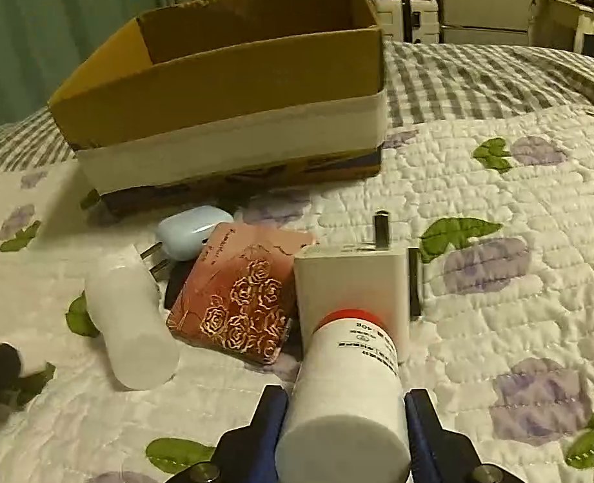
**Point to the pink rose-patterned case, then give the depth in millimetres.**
(237, 307), 188 mm

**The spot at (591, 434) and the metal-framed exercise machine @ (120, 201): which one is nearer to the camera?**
I can't answer that: there isn't a metal-framed exercise machine in the photo.

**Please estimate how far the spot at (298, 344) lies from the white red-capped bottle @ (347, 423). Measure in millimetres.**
Approx. 98 mm

